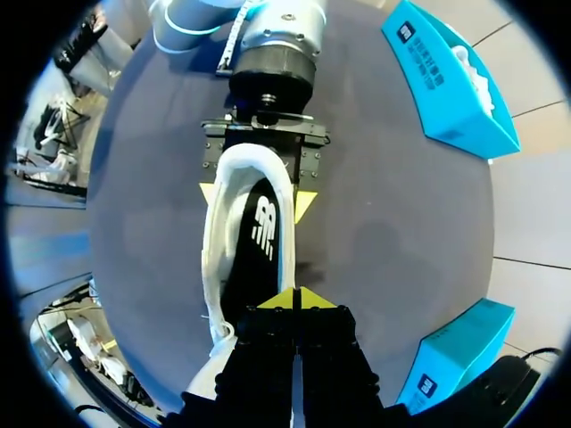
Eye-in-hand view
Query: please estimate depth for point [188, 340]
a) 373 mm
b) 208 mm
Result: b) 208 mm
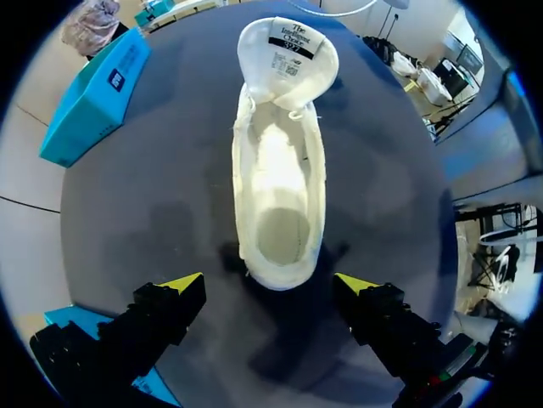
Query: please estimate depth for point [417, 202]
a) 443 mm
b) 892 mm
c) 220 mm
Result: c) 220 mm
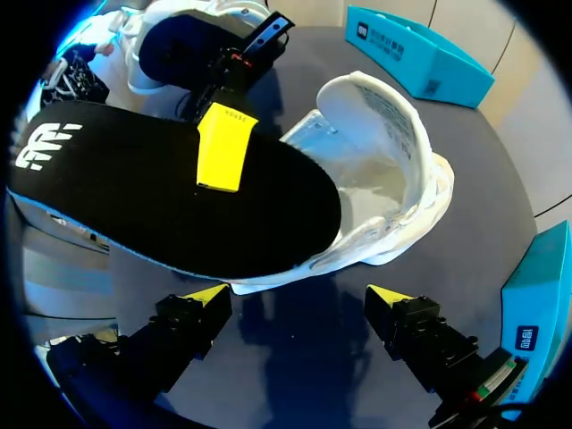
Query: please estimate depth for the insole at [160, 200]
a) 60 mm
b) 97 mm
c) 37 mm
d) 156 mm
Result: a) 60 mm
